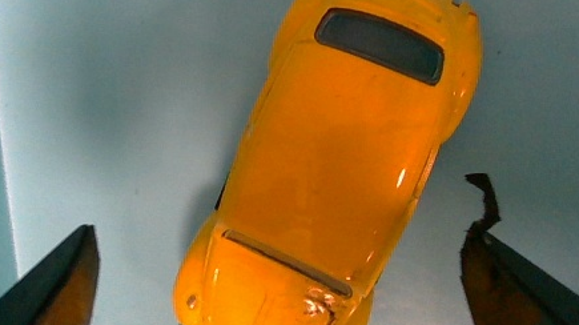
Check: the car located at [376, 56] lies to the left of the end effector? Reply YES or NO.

NO

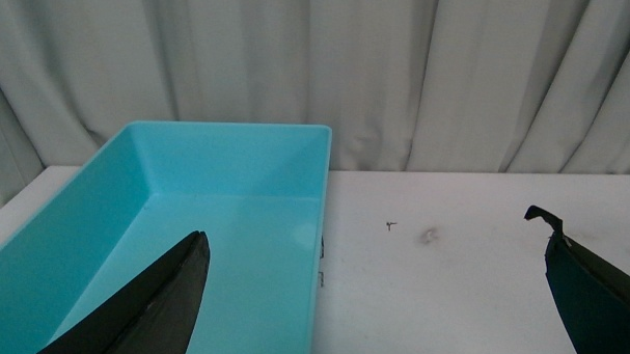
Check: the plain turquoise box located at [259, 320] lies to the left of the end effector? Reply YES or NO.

YES

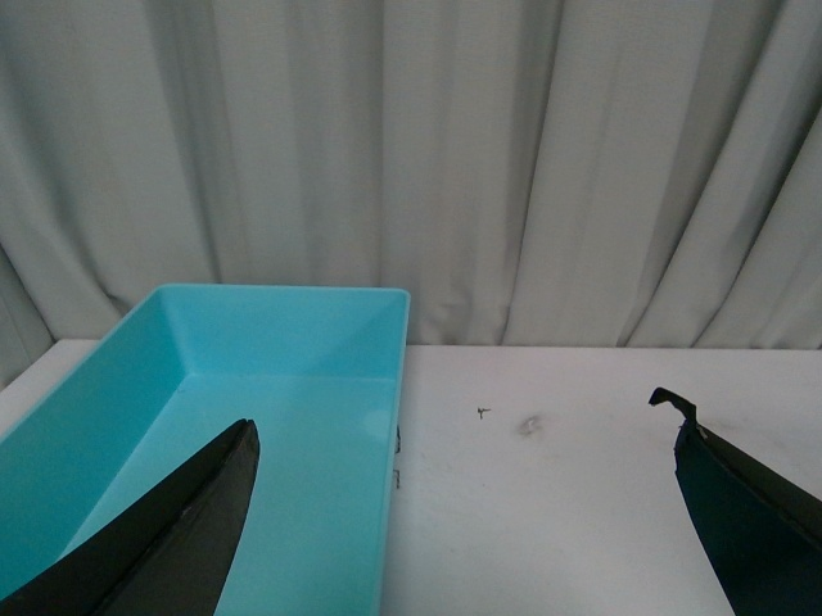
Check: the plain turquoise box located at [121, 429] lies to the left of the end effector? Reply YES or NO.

YES

